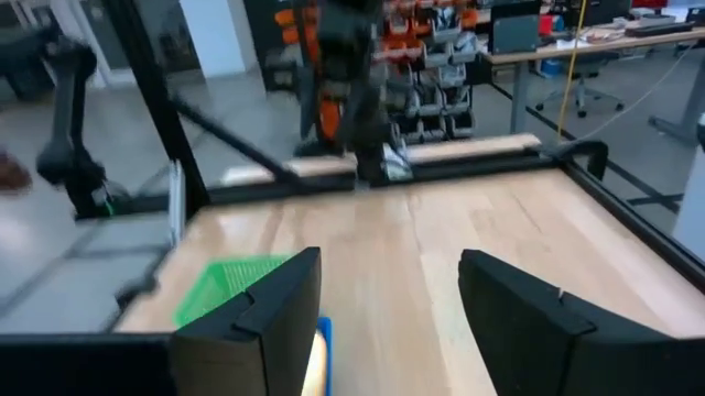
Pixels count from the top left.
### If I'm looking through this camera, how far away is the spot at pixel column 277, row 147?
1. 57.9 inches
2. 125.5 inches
2

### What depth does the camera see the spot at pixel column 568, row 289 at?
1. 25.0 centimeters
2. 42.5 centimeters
2

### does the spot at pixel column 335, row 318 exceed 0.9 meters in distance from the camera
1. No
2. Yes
1

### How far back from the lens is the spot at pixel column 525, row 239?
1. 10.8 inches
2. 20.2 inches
2

